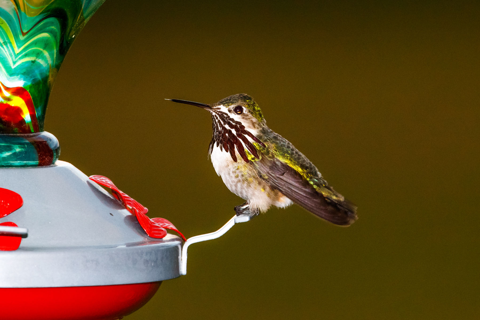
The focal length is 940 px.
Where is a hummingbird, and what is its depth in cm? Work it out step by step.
Pixel: (267, 164)
Edge pixels: (166, 99), (349, 224)
Span in pixels = √((349 - 166)² + (224 - 99)²) = 222 px
True span ≈ 7.6 cm
Distance from the camera = focal length · true span / span in pixels = 940 · 7.6 / 222 = 32.2 cm
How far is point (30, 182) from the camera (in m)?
0.269
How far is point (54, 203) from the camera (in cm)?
26.5
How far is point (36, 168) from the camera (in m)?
0.276
